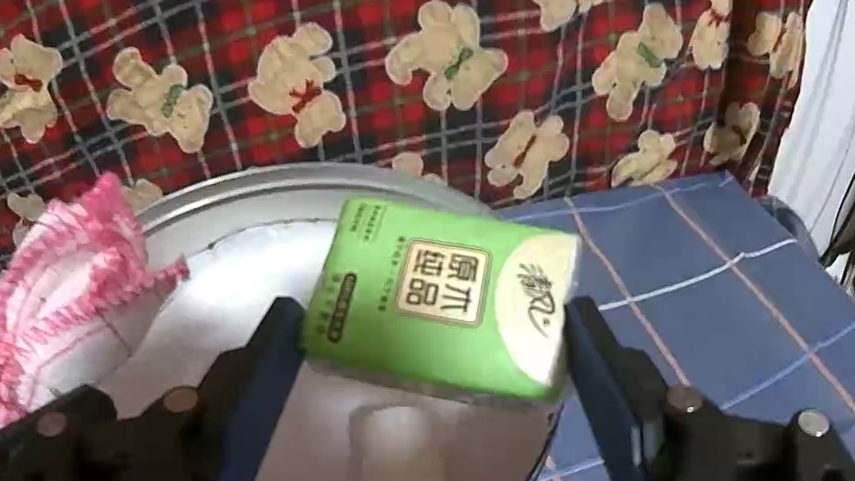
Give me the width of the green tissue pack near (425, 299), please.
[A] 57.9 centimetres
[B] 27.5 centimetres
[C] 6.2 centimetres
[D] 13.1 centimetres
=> [C]
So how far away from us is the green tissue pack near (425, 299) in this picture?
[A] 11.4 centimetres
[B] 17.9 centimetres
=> [A]
